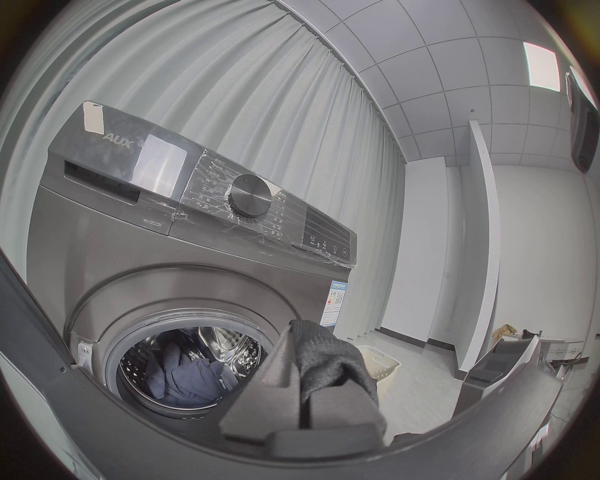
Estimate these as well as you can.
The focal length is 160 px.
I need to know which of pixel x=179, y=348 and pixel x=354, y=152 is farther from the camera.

pixel x=354, y=152

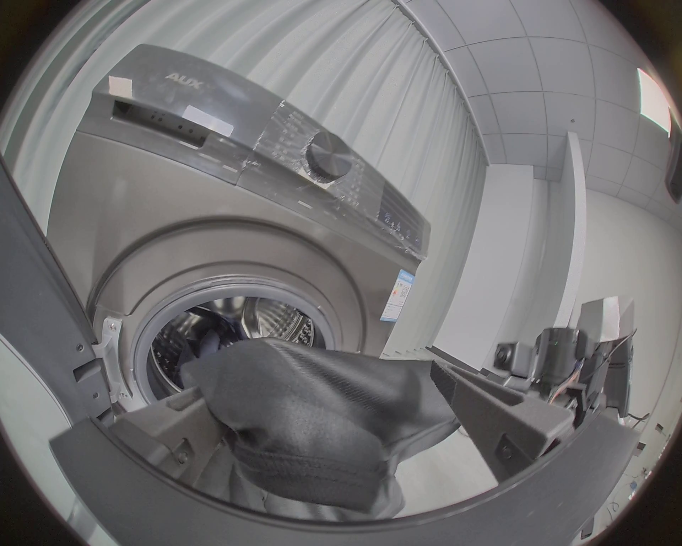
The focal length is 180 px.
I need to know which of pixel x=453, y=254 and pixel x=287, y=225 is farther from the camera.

pixel x=453, y=254

